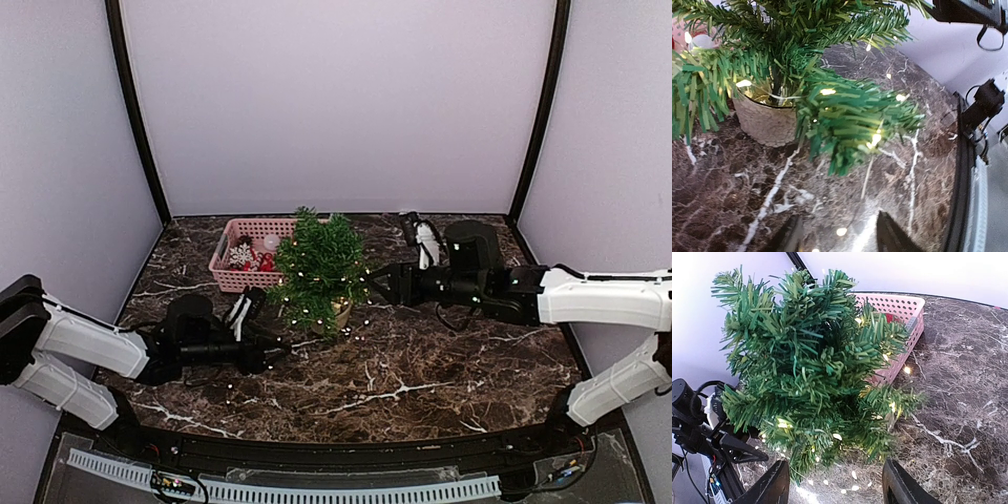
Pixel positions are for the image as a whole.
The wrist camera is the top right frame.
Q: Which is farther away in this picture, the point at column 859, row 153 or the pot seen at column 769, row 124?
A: the pot seen at column 769, row 124
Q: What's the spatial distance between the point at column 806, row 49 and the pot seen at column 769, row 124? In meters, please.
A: 0.07 m
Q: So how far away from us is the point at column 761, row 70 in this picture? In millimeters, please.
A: 115 mm
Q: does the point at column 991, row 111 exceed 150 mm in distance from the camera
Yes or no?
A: yes
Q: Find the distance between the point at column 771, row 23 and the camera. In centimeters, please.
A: 12 cm
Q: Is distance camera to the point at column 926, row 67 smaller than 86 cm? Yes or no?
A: yes
